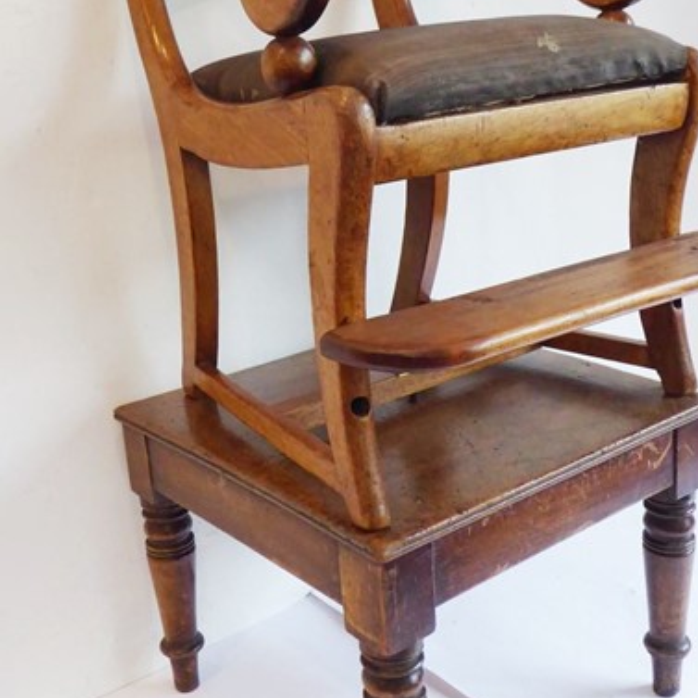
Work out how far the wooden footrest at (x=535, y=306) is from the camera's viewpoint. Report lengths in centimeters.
124.5 cm.
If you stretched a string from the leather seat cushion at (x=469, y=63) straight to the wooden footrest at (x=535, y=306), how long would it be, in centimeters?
18.9 cm.
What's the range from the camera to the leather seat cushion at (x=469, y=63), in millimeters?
1267 mm.
